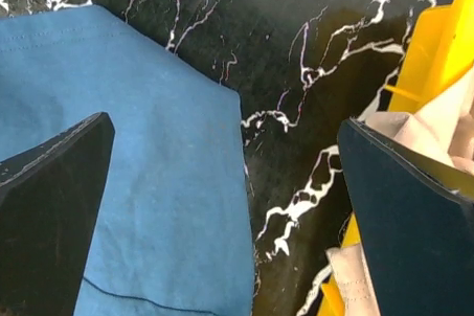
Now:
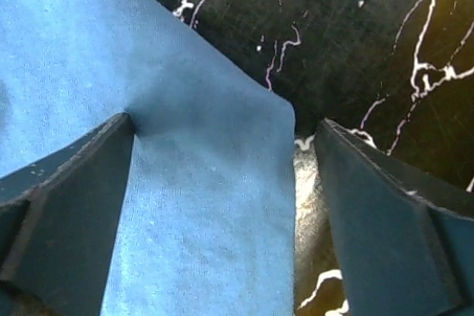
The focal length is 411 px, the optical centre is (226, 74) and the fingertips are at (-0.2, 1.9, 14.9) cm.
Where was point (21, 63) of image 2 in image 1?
[72, 90]
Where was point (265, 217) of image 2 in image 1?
[226, 172]
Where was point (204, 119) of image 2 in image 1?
[185, 111]
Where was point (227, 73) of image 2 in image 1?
[197, 82]
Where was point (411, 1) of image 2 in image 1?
[294, 34]
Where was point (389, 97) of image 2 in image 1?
[291, 89]
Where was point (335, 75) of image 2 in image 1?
[258, 79]
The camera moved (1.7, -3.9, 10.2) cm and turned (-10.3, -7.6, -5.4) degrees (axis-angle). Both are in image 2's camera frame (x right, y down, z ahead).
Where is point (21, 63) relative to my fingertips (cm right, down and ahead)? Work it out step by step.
Match in image 1: (72, 90)
Lens distortion: small
Without the rotation = (72, 90) rotated by (10.3, 7.6, 5.4) degrees = (133, 5)
Shift in x = 133 - 21 = 112 px
Pixels from centre = 133 - 226 = -93 px
Depth = (focal length * move right - pixels from centre * move ahead) / shift = (411 * 1.7 - (-93) * 10.2) / 112 = (698.7 - (-948.6)) / 112 = 1647.3 / 112 = 14.7 cm
Right of the camera = (x - centre x) * depth / focal length = (21 - 226) * 14.7 / 411 = -7.3 cm
Down from the camera = (y - centre y) * depth / focal length = (63 - 74) * 14.7 / 411 = -0.4 cm
Offset = (right, down, depth) - fingertips = (-7.3, -0.4, 14.7) - (-0.2, 1.9, 14.9) = (-7.1, -2.3, -0.2) cm
Between the fingers? no
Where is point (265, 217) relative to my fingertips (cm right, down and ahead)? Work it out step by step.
Match in image 1: (226, 172)
Lens distortion: small
Without the rotation = (226, 172) rotated by (10.3, 7.6, 5.4) degrees = (275, 99)
Shift in y = 99 - 217 = -118 px
Pixels from centre = 99 - 74 = 25 px
Depth = (focal length * move down - pixels from centre * move ahead) / shift = (411 * (-3.9) - 25 * 10.2) / (-118) = (-1602.9 - 255) / (-118) = -1857.9 / (-118) = 15.7 cm
Right of the camera = (x - centre x) * depth / focal length = (265 - 226) * 15.7 / 411 = 1.5 cm
Down from the camera = (y - centre y) * depth / focal length = (217 - 74) * 15.7 / 411 = 5.5 cm
Offset = (right, down, depth) - fingertips = (1.5, 5.5, 15.7) - (-0.2, 1.9, 14.9) = (1.7, 3.6, 0.8) cm
Between the fingers? no
